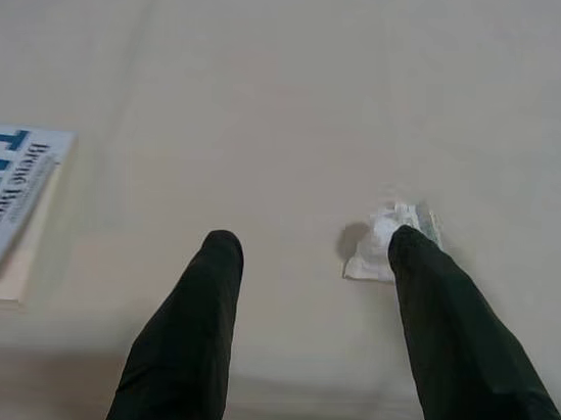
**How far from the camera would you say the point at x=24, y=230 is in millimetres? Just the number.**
285

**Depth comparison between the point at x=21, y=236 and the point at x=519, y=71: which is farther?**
point at x=519, y=71

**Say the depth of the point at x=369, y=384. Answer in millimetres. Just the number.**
287

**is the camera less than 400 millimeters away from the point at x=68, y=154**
yes

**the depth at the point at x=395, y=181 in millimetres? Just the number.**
366

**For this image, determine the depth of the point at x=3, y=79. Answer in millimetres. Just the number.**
356

